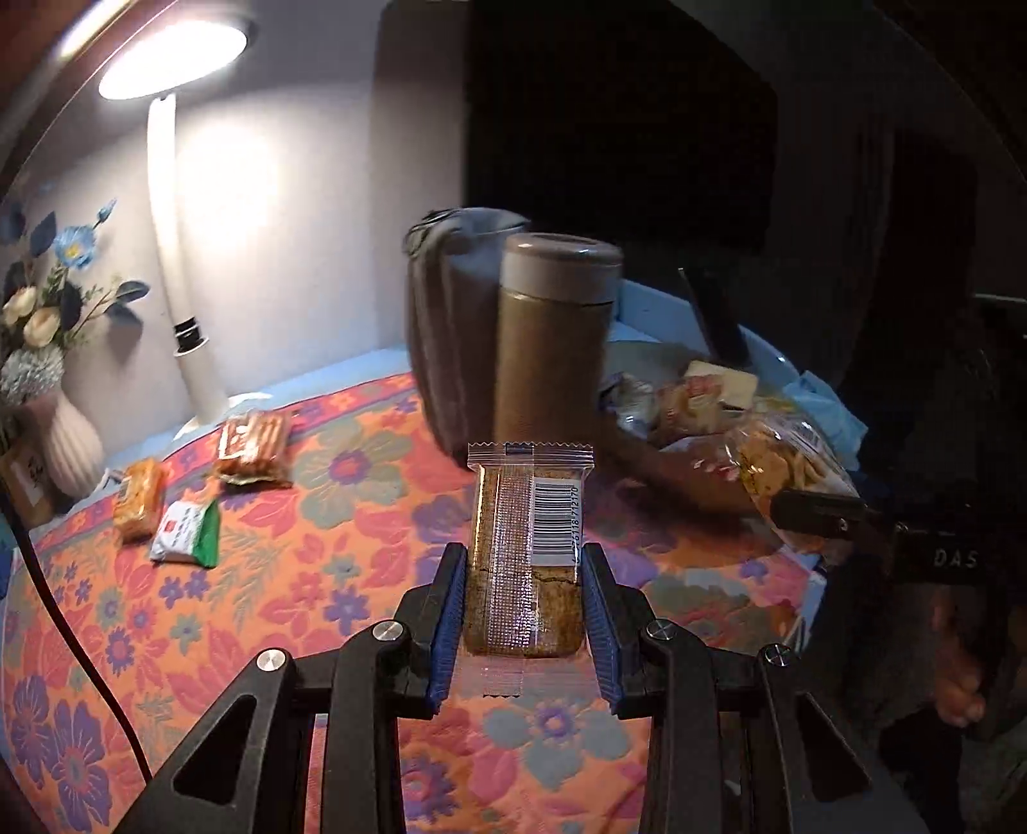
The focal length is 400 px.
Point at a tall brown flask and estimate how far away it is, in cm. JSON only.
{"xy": [552, 340], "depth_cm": 21.7}
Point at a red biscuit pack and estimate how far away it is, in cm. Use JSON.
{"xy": [253, 444], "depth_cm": 30.9}
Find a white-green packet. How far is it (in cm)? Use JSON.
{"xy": [186, 534], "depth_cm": 24.2}
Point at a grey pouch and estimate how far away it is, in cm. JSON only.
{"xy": [450, 334], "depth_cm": 26.0}
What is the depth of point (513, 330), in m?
0.224
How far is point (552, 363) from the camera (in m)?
0.225
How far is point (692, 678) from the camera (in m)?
0.061
